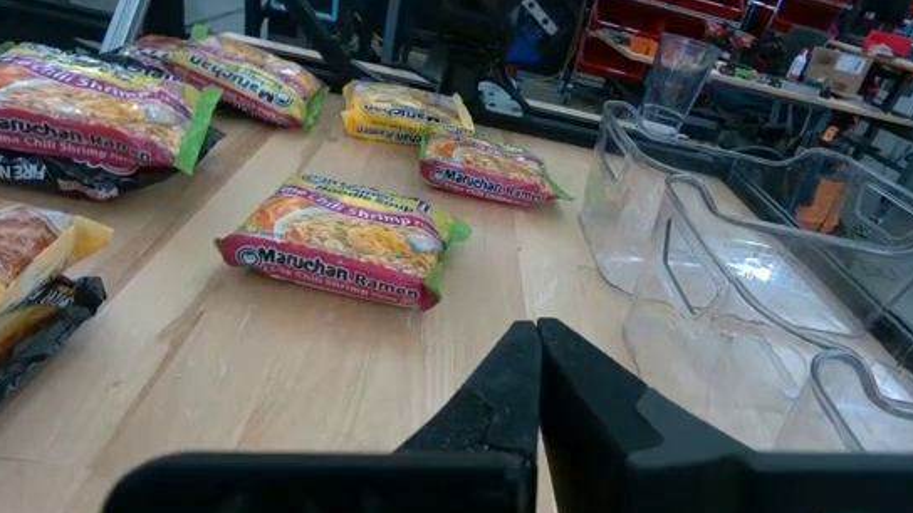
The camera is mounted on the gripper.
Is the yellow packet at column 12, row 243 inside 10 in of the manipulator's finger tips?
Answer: yes
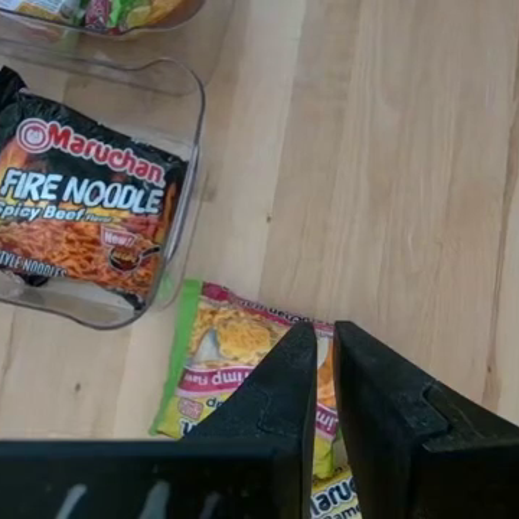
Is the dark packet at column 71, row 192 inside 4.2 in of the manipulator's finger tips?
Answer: no
